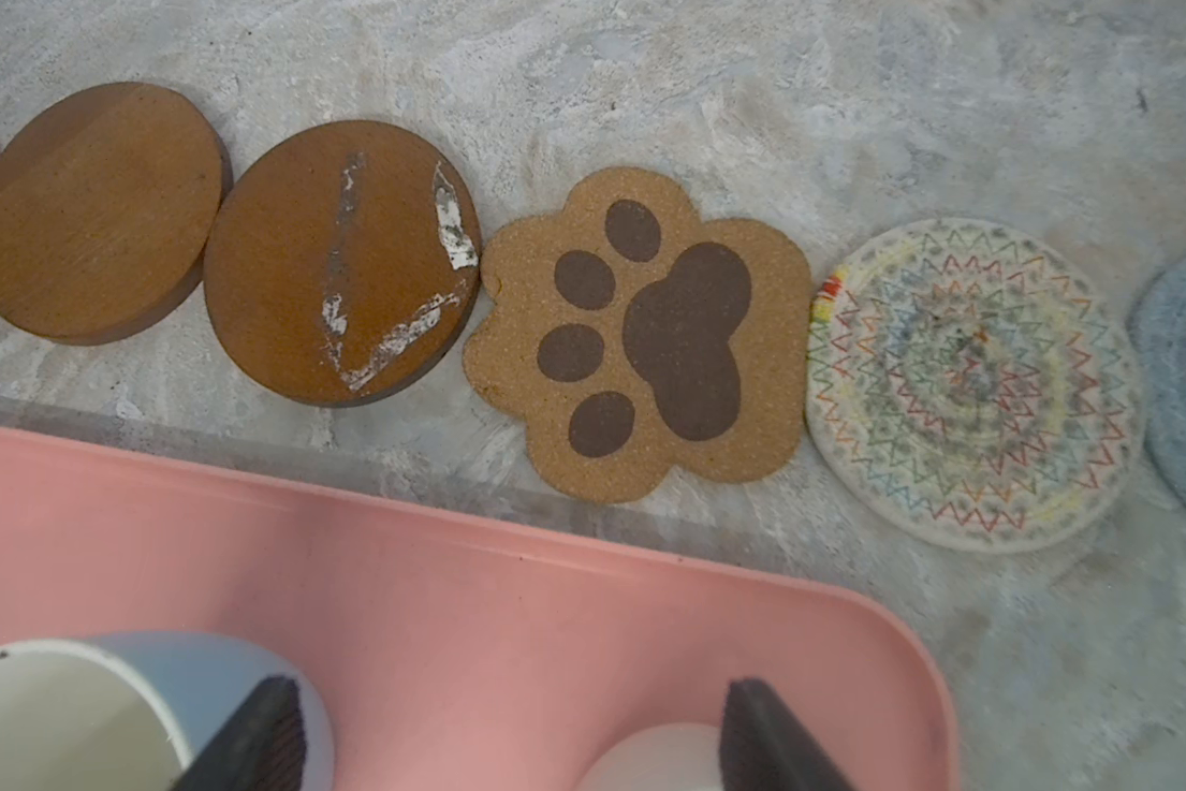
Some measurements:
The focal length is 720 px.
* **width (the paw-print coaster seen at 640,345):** 4.7 in.
